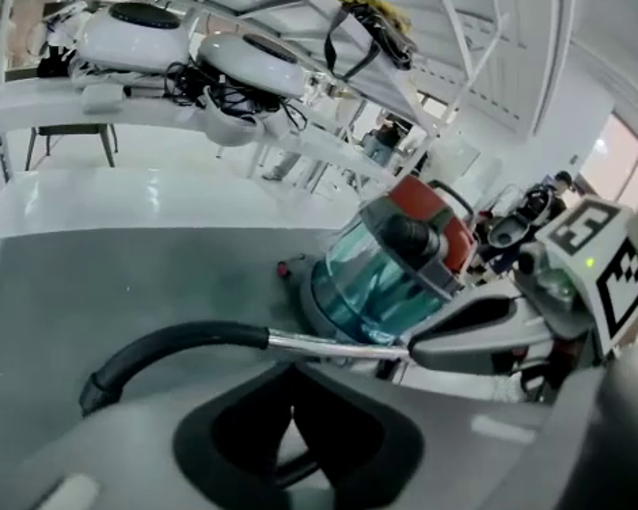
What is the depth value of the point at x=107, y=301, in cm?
27.3 cm

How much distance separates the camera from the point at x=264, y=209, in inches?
43.9 in

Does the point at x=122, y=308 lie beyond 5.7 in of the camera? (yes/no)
yes

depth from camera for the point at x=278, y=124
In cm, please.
49.2 cm

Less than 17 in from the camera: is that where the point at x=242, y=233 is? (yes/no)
no

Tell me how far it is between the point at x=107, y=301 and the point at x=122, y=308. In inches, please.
1.4 in

